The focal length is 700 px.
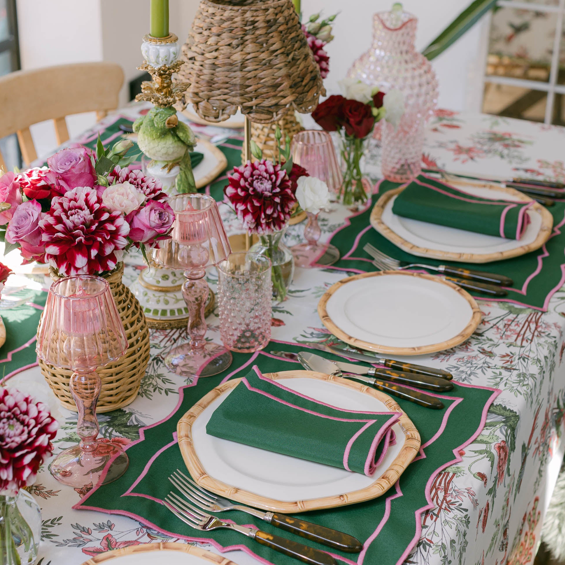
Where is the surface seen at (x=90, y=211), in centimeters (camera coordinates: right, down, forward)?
(-22, -8, 80)

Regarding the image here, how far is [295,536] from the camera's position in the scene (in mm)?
761

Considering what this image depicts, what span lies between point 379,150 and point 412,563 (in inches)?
48.5

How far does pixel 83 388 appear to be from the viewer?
84 cm

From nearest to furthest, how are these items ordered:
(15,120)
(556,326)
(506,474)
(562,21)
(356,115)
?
(506,474)
(556,326)
(356,115)
(15,120)
(562,21)

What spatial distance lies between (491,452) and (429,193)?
2.27 ft

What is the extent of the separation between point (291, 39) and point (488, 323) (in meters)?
0.57

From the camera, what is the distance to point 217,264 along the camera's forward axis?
1.00 meters

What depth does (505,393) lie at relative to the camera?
3.22ft

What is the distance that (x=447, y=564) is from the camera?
747 millimetres

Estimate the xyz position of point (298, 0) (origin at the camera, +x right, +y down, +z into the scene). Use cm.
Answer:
(3, -56, 138)

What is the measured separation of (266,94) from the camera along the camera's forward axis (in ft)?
3.78

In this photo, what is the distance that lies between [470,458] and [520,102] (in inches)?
106

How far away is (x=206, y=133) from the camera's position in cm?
182

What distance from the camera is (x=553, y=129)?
6.21 feet

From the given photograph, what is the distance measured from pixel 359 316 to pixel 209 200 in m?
0.32

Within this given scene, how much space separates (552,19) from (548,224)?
6.36 feet

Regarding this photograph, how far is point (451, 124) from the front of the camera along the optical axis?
1.94 metres

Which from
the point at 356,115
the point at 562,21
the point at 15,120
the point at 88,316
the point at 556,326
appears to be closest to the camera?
the point at 88,316

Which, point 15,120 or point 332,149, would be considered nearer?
point 332,149

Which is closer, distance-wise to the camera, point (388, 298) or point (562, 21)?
point (388, 298)

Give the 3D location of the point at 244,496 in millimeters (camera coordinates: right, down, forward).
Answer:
(-43, 240, 787)
